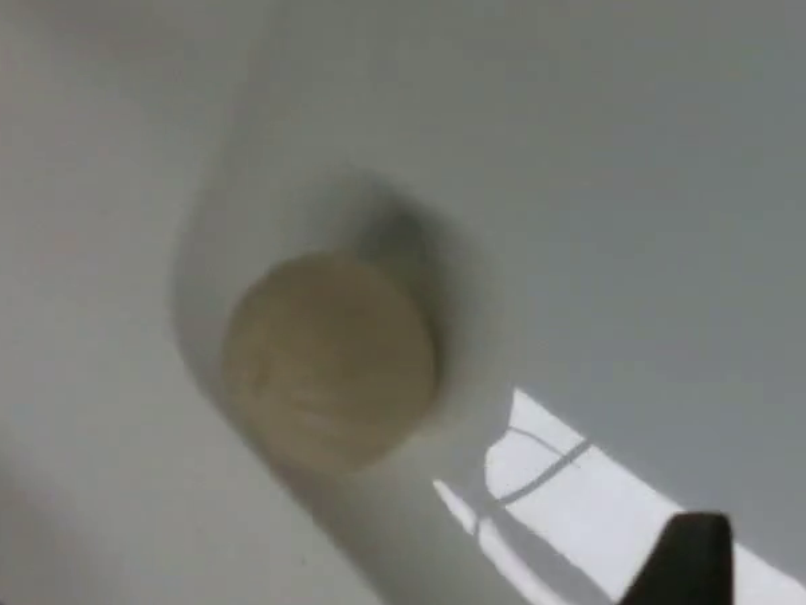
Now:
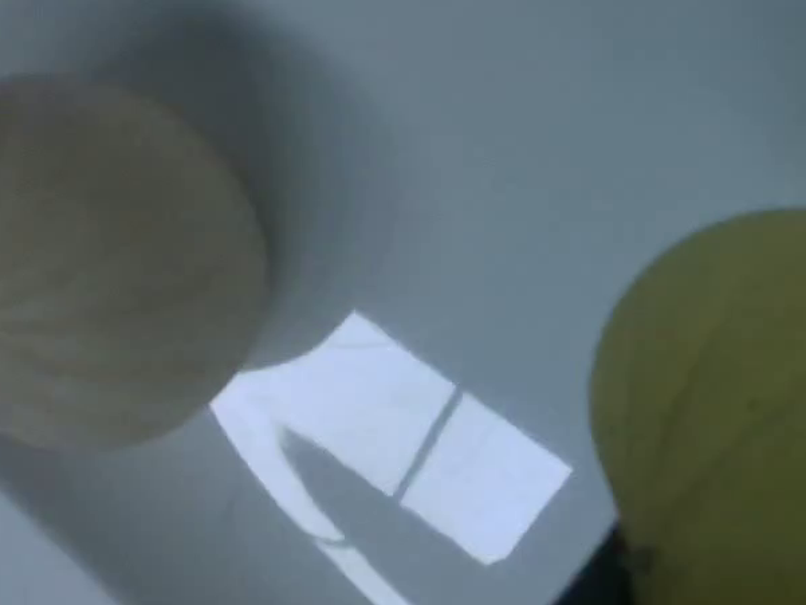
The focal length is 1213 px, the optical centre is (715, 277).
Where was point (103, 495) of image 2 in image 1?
[369, 534]
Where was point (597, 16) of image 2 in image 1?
[571, 189]
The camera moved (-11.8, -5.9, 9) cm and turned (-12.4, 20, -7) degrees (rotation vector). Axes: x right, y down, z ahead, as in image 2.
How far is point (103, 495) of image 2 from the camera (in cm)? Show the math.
Match in image 1: (369, 534)
Lens distortion: small
Corrected for the turn = (369, 534) rotated by (12.4, -20, 7) degrees = (-169, 208)
Parallax in y = 208 - 495 = -287 px
Pixels from centre = 208 - 277 = -69 px
Depth = (focal length · move down - pixels from centre · move ahead) / parallax = (1213 · (-5.9) - (-69) · 9) / (-287) = (-7156.7 - (-621)) / (-287) = -6535.7 / (-287) = 22.8 cm
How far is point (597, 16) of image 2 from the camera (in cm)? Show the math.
Match in image 1: (571, 189)
Lens distortion: small
Corrected for the turn = (571, 189) rotated by (12.4, -20, 7) degrees = (117, -161)
Parallax in x = 117 - 597 = -480 px
Pixels from centre = 117 - 715 = -598 px
Depth = (focal length · move right - pixels from centre · move ahead) / parallax = (1213 · (-11.8) - (-598) · 9) / (-480) = (-14313.4 - (-5382)) / (-480) = -8931.4 / (-480) = 18.6 cm
